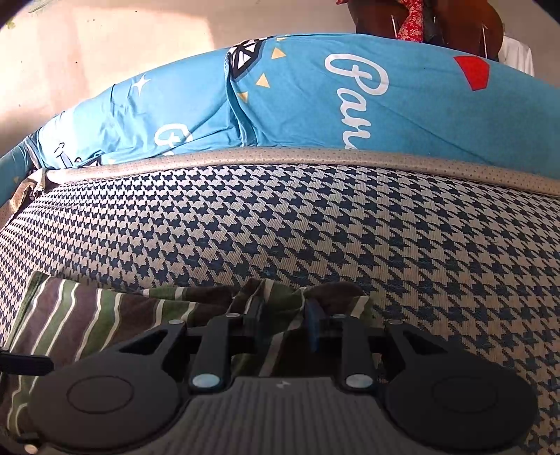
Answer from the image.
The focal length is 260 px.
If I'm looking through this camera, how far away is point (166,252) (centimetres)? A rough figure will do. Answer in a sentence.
The depth of point (166,252) is 24 centimetres.

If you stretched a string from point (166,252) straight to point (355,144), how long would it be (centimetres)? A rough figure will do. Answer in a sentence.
A string stretched from point (166,252) to point (355,144) would measure 26 centimetres.

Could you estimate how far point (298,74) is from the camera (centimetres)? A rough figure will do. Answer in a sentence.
Point (298,74) lies at roughly 29 centimetres from the camera.

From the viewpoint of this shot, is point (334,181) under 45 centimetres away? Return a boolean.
True

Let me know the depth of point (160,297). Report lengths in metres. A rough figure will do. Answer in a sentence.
From the lens, point (160,297) is about 0.19 metres away.

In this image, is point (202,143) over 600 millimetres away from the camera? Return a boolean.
False

